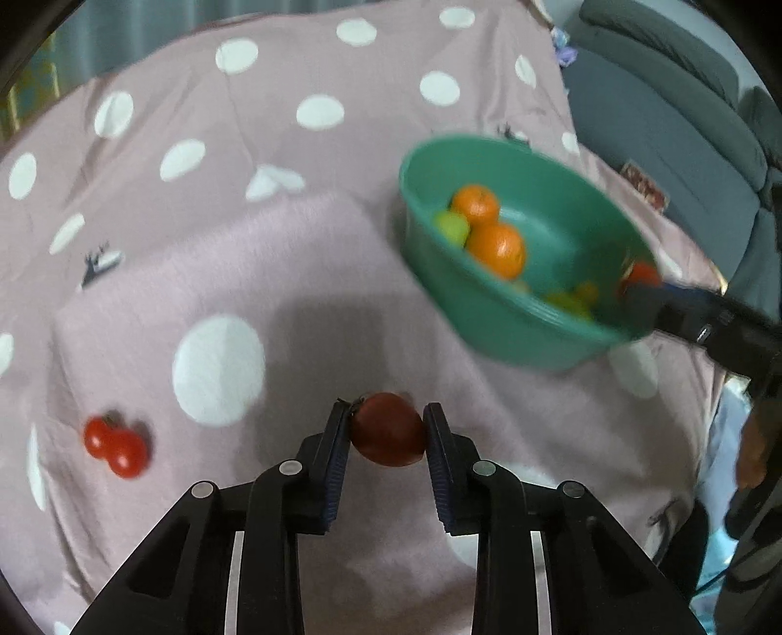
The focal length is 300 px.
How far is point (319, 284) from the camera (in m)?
0.182
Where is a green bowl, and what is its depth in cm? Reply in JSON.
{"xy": [513, 322], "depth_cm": 13.4}
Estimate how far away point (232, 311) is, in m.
0.177
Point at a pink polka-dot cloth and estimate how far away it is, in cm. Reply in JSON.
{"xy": [195, 273], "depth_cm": 17.7}
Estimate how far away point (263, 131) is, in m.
0.303
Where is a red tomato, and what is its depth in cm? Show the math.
Position in the image: (388, 430)
Edge pixels: (387, 392), (387, 467)
Span in the image = 467 − 392 = 75 px
True span ≈ 2.8 cm
Depth = focal length × true span / span in the image = 300 × 2.8 / 75 = 11.2 cm
